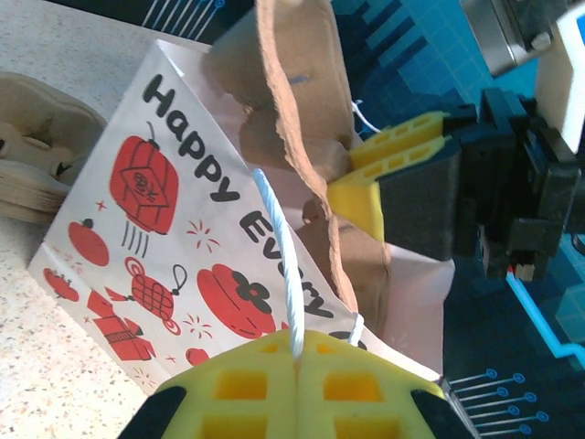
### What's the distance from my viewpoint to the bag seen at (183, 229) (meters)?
0.188

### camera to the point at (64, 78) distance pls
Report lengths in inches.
16.7

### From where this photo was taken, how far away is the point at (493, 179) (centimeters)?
15.2

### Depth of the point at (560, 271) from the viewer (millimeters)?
562

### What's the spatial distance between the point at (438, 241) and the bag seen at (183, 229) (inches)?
5.1

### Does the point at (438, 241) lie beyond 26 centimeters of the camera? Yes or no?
No.

